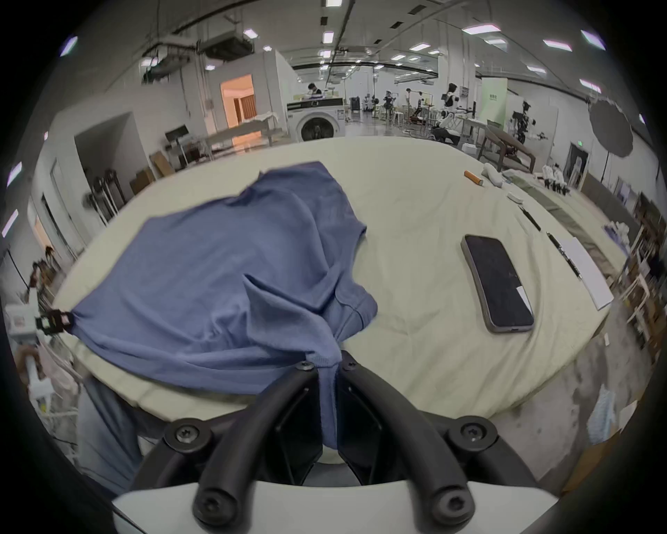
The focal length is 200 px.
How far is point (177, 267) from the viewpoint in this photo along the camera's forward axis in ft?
0.971

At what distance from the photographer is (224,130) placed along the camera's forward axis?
1.517 metres

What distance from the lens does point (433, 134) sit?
3.595m

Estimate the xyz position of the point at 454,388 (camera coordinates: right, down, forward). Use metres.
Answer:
(0.118, 0.118, 0.146)

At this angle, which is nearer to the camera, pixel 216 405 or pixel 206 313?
pixel 216 405

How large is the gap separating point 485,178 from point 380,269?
62.7 cm

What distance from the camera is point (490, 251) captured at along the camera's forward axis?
0.247 metres

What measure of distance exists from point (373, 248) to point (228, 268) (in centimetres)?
22.6

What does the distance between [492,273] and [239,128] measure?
2308 mm

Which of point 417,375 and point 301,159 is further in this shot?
point 301,159

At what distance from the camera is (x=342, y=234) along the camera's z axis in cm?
28.6

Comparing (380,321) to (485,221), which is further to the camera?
(485,221)

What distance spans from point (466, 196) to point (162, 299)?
0.664 metres

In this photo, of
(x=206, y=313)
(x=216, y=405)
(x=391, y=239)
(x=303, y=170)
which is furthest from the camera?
(x=303, y=170)

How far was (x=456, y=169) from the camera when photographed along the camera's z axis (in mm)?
544

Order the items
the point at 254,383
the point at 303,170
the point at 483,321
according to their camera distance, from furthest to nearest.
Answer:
the point at 303,170
the point at 483,321
the point at 254,383

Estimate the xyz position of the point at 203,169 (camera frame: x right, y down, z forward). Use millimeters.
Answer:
(-712, -538, 841)

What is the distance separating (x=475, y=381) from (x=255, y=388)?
205 mm

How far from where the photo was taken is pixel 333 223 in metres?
0.309

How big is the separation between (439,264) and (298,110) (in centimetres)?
215.5

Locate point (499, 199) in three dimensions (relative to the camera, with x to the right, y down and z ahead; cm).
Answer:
(45.6, -18.7, 39.5)

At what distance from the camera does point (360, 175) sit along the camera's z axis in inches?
18.89

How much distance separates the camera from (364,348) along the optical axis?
0.618 feet
